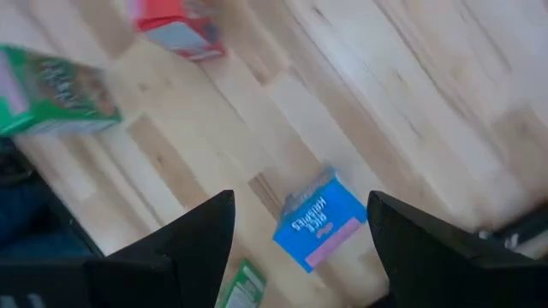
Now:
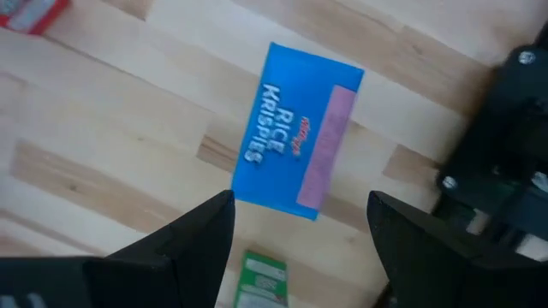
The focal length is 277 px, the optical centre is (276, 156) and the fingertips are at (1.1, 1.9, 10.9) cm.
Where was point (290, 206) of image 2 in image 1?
[300, 259]
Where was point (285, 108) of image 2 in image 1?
[324, 213]
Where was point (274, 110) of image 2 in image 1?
[318, 211]
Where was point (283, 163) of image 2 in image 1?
[312, 239]
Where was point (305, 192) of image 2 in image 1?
[311, 257]
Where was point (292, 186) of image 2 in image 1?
[307, 250]
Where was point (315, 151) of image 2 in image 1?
[327, 240]
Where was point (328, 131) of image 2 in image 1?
[338, 235]
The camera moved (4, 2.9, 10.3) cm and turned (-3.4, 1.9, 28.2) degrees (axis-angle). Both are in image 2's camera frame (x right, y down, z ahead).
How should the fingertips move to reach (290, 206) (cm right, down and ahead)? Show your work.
Same point in image 1: (300, 259)
Lens distortion: small
Without the rotation = (300, 259) rotated by (3.4, -1.9, -28.2) degrees = (332, 220)
Shift in x = 332 - 290 = 42 px
Pixels from centre = 332 - 276 = 56 px
Depth = (focal length * move right - pixels from centre * move ahead) / shift = (277 * 4 - 56 * 10.3) / 42 = (1108 - 576.8) / 42 = 531.2 / 42 = 12.6 cm
Right of the camera = (x - centre x) * depth / focal length = (290 - 276) * 12.6 / 277 = 0.6 cm
Down from the camera = (y - centre y) * depth / focal length = (206 - 156) * 12.6 / 277 = 2.3 cm
From the fingertips = (right, down, depth) - fingertips = (0.6, 2.3, 12.6) - (1.1, 1.9, 10.9) = (-0.5, 0.4, 1.7) cm
Between the fingers? no
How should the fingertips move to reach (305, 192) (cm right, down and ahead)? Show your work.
Same point in image 1: (311, 257)
Lens distortion: small
Without the rotation = (311, 257) rotated by (3.4, -1.9, -28.2) degrees = (340, 213)
Shift in x = 340 - 305 = 35 px
Pixels from centre = 340 - 276 = 64 px
Depth = (focal length * move right - pixels from centre * move ahead) / shift = (277 * 4 - 64 * 10.3) / 35 = (1108 - 659.2) / 35 = 448.8 / 35 = 12.8 cm
Right of the camera = (x - centre x) * depth / focal length = (305 - 276) * 12.8 / 277 = 1.3 cm
Down from the camera = (y - centre y) * depth / focal length = (192 - 156) * 12.8 / 277 = 1.7 cm
From the fingertips = (right, down, depth) - fingertips = (1.3, 1.7, 12.8) - (1.1, 1.9, 10.9) = (0.2, -0.2, 1.9) cm
Between the fingers? no
